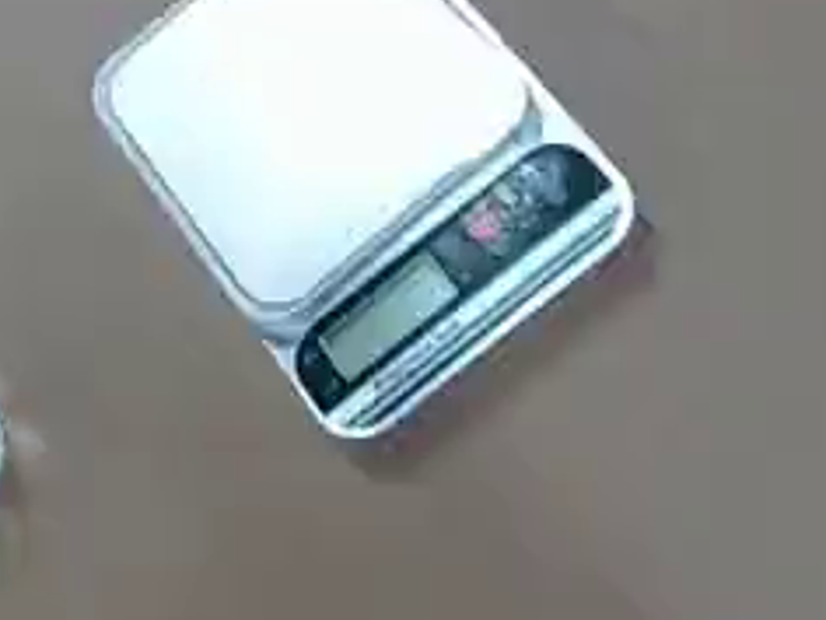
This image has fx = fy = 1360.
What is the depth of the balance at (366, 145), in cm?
53.4
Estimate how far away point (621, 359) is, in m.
0.510
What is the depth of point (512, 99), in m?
0.522
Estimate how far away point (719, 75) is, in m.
0.537
